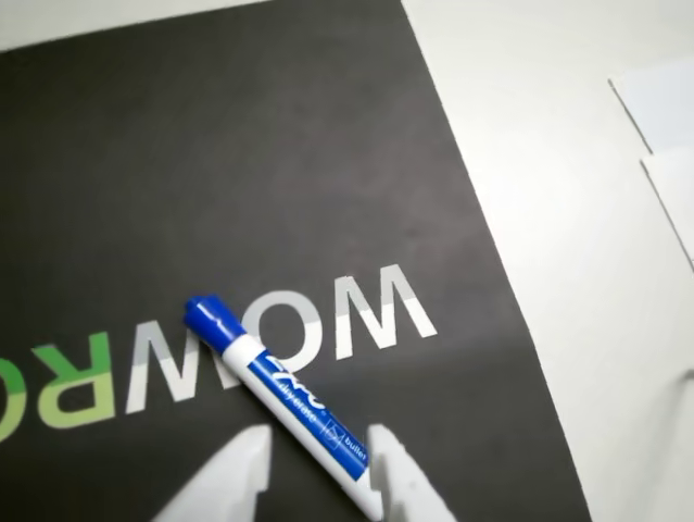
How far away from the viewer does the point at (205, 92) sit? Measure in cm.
roughly 20.1 cm

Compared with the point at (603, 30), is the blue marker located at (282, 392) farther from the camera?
no

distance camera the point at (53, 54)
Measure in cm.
roughly 20.0 cm

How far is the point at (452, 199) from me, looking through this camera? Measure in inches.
roughly 7.8 in

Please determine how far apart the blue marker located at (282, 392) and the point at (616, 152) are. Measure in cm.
roughly 21.7 cm

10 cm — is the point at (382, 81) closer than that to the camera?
no

